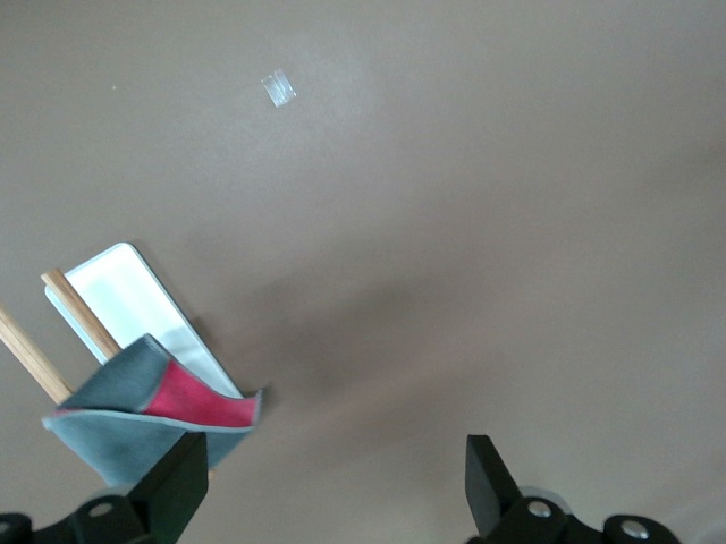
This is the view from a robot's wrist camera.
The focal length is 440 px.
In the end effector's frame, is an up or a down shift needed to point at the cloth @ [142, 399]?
Down
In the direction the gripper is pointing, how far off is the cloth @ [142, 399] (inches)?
Approximately 8.5 inches
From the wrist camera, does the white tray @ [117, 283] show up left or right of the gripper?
Left
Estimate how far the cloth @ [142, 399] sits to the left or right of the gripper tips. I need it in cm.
18.8 centimeters left
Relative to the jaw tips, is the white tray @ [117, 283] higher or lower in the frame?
Higher
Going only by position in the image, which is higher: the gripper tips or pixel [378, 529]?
The gripper tips
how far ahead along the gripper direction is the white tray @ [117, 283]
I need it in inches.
Approximately 12.5 inches
